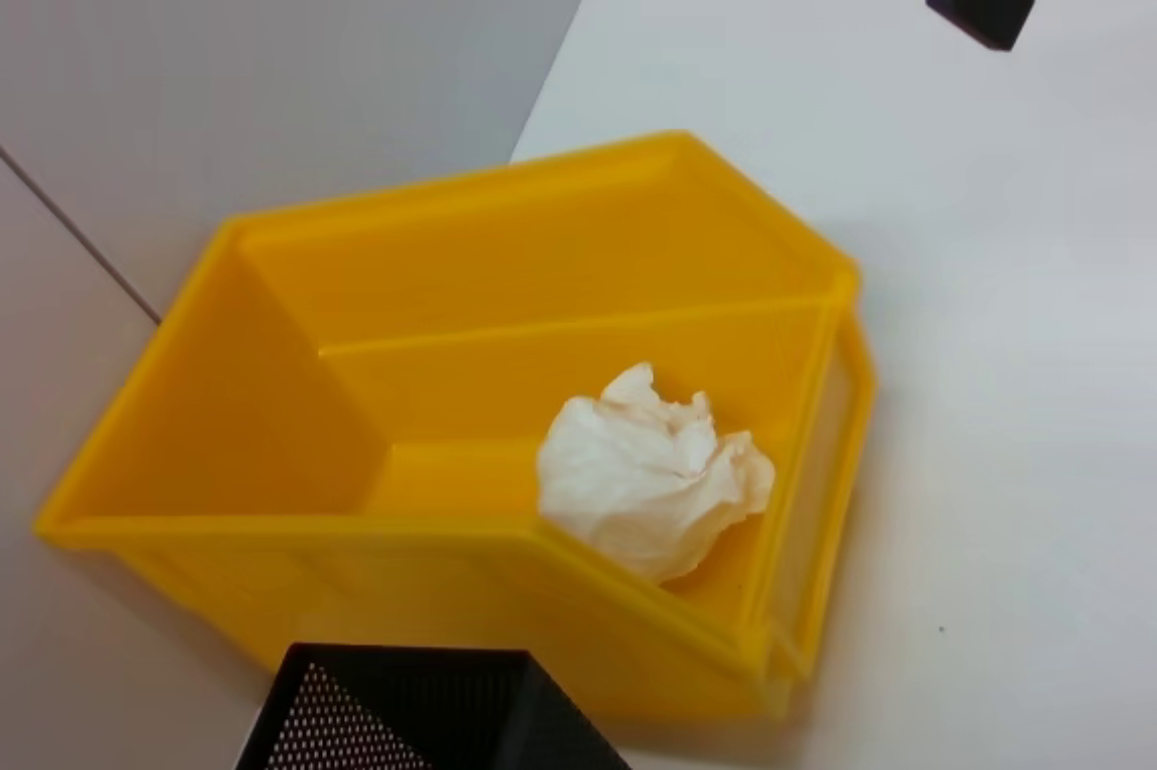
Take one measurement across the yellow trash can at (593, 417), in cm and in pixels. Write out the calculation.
Physical size ≈ 23.1 cm
Edge pixels: (148, 351), (858, 457)
Apparent size = sqrt((858 - 148)^2 + (457 - 351)^2) = 718 px
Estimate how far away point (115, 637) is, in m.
0.41
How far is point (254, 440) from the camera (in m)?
0.44
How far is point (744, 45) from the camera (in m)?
0.58
